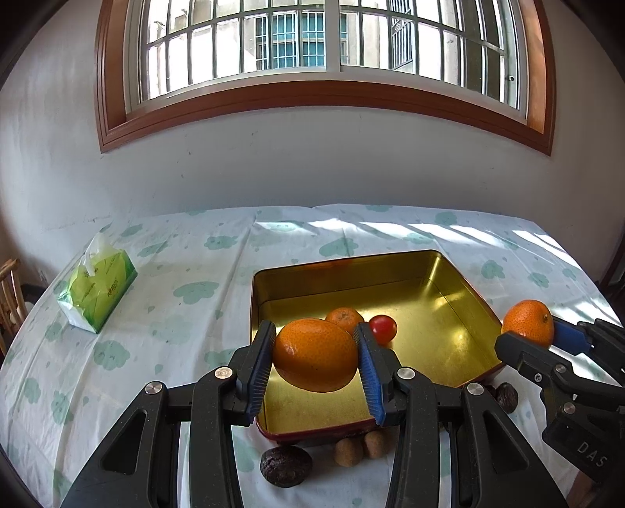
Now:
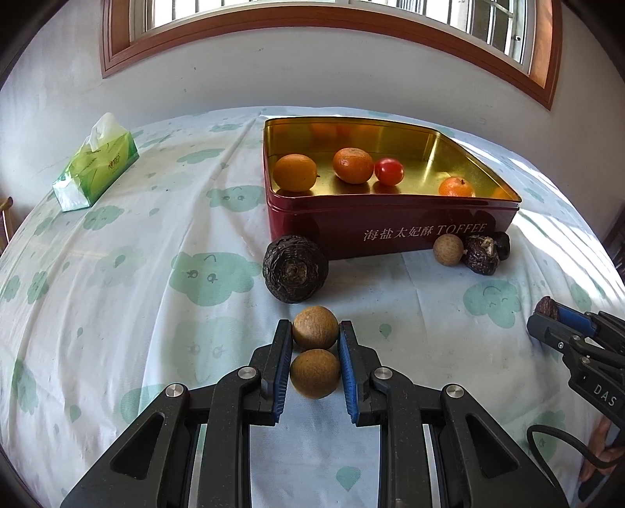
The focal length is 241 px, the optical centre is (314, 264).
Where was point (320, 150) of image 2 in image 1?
[312, 291]
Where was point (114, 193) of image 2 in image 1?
[117, 324]
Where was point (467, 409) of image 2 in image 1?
on the gripper
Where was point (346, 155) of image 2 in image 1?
[336, 323]
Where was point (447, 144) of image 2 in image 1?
[447, 268]
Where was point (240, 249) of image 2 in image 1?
[240, 431]
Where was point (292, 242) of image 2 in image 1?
[280, 459]
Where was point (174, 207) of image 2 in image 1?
[177, 368]
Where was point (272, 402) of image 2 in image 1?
on the gripper
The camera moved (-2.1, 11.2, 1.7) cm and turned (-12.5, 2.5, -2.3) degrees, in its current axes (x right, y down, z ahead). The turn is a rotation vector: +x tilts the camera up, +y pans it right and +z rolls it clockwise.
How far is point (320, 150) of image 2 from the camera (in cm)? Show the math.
Match in image 1: (312, 291)
Lens distortion: too large to triangulate
Depth ≈ 27.6 cm
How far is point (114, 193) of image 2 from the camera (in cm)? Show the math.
Match in image 1: (117, 324)
Lens distortion: too large to triangulate
Depth ≈ 22.2 cm
